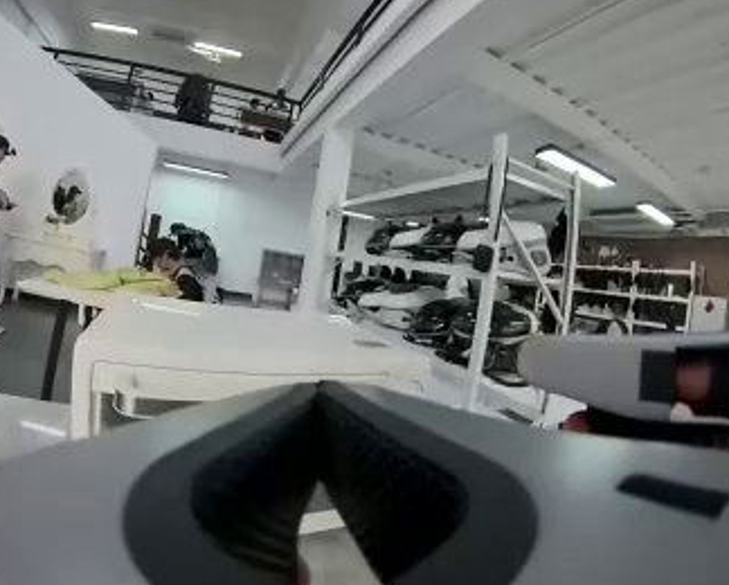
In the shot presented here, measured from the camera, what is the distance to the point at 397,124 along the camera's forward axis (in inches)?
132.56

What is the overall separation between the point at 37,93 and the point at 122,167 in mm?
1212

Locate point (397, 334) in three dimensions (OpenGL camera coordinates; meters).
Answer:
(0.183, -0.234, -1.931)

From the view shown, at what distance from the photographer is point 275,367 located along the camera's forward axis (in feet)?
1.159

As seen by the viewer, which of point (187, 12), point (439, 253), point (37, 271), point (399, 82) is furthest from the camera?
point (187, 12)

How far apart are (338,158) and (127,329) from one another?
307.1cm

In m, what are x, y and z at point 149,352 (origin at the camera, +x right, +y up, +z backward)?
(-0.198, -0.064, -0.284)

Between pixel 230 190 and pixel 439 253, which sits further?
pixel 230 190

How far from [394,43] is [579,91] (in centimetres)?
157.4

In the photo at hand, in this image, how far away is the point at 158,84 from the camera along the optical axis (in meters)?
3.884

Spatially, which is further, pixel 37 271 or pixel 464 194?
pixel 37 271

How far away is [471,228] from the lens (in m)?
1.602

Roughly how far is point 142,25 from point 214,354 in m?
6.306

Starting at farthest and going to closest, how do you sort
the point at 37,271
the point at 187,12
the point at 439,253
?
the point at 187,12 → the point at 37,271 → the point at 439,253

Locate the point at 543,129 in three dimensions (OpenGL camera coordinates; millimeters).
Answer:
(1838, 1527, -2968)

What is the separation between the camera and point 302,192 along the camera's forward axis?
5.421 metres

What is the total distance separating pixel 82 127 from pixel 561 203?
4107mm

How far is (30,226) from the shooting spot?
221.7 cm

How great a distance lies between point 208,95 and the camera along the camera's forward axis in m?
4.262

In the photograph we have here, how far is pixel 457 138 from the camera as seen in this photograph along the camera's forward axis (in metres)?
3.562

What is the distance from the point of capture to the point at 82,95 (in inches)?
91.19

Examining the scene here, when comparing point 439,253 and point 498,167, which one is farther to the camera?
point 439,253

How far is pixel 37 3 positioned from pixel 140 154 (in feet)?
12.265
